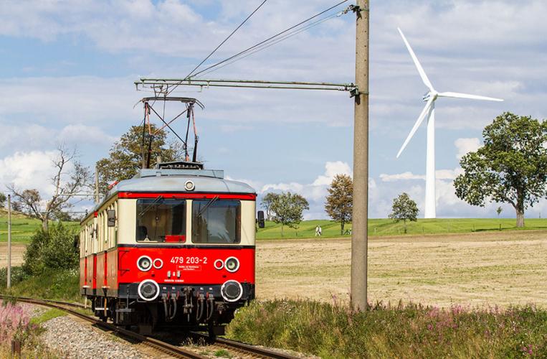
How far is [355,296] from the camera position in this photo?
16.0 metres

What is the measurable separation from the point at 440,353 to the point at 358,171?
16.4ft

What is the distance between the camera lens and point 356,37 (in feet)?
54.1

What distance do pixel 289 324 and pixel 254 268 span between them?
4.38 ft

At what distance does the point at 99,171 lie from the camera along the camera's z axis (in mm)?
57281

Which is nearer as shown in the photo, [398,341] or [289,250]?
[398,341]

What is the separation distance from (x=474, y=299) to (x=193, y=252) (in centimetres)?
1493

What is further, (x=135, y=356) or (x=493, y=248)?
(x=493, y=248)

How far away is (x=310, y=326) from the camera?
1556 centimetres

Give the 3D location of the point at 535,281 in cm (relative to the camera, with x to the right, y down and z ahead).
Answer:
(1073, 415, 3453)

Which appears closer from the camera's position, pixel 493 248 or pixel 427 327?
pixel 427 327

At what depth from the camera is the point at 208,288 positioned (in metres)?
15.6

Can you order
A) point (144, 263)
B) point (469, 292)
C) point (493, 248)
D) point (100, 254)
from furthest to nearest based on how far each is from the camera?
point (493, 248) → point (469, 292) → point (100, 254) → point (144, 263)

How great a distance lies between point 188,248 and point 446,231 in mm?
63225

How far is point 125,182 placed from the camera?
52.4 ft

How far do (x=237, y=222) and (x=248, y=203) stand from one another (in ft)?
1.36

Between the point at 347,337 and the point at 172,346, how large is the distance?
3264 millimetres

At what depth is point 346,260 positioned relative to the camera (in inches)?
2042

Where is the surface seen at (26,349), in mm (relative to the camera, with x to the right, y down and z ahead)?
(-4963, 3412, 17000)

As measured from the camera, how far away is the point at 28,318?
25.0 meters

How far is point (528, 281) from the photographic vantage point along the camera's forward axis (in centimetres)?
3434

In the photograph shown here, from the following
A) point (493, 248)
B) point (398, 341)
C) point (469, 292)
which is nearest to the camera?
point (398, 341)

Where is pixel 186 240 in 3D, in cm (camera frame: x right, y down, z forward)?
(-160, 113, 1562)
